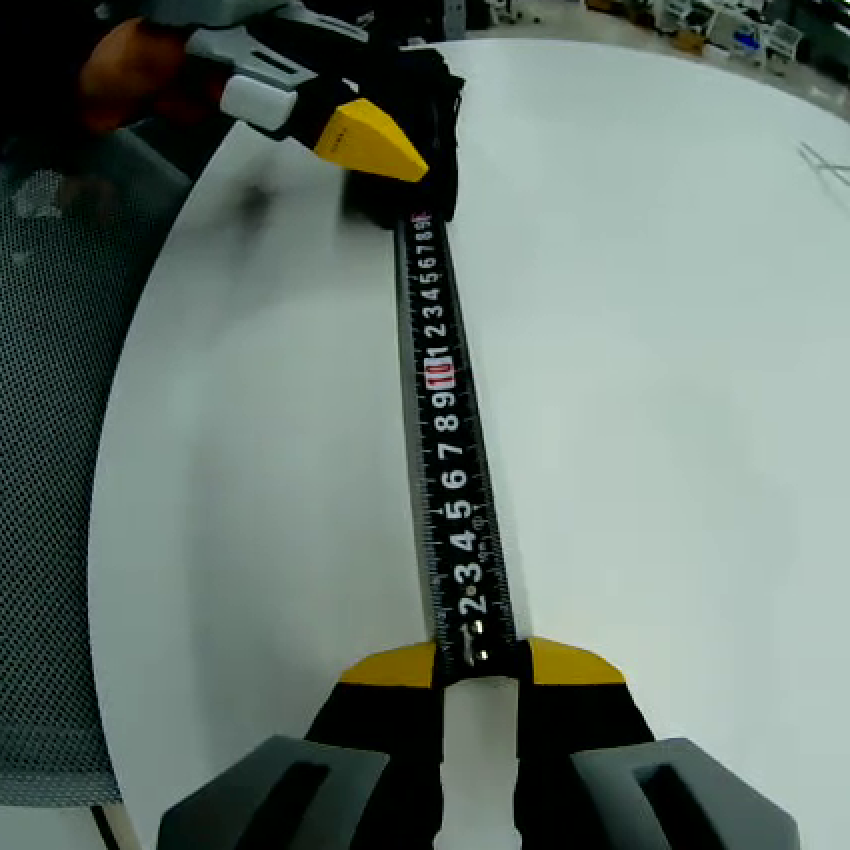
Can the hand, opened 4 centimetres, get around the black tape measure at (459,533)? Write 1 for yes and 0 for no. 1
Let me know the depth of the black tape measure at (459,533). 12.1 centimetres
